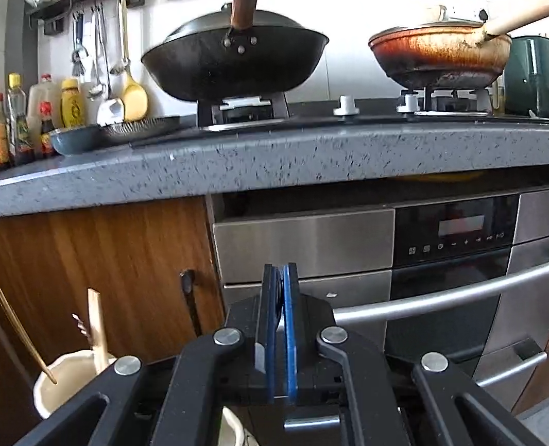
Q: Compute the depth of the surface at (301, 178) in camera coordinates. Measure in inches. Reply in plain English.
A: The surface at (301, 178) lies at roughly 11.4 in from the camera.
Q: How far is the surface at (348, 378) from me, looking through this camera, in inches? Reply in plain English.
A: The surface at (348, 378) sits 2.6 in from the camera.
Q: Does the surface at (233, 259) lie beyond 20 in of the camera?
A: Nope.
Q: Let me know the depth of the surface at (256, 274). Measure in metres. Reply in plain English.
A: Along the camera's viewing axis, the surface at (256, 274) is 0.358 m out.
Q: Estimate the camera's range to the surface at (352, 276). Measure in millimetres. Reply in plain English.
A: The estimated depth of the surface at (352, 276) from the camera is 360 mm.
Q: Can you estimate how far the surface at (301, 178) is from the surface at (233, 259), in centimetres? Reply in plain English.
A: Going straight from the surface at (233, 259) to the surface at (301, 178) covers 12.4 cm.
